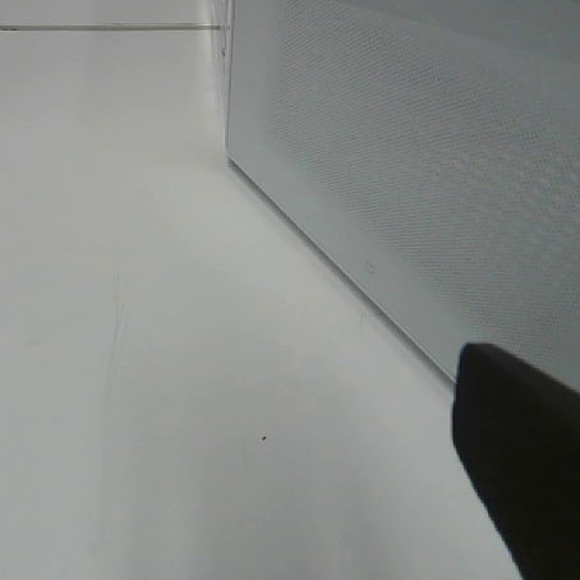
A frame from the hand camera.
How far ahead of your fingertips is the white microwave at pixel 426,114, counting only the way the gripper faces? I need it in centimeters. 23 centimeters.
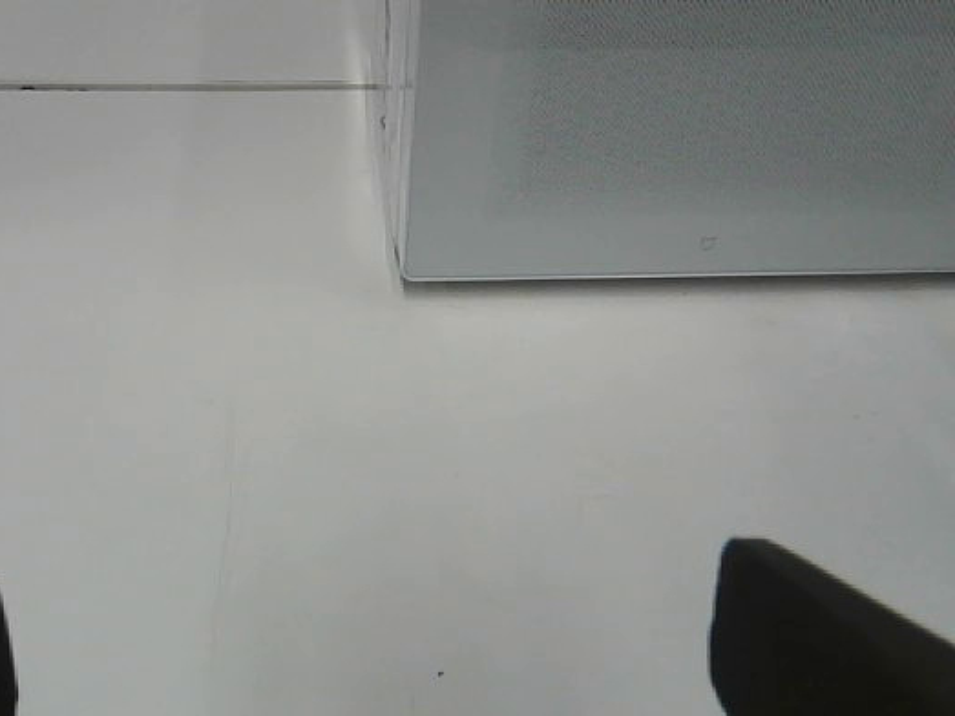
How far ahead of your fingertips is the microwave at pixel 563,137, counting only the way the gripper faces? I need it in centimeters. 37 centimeters.
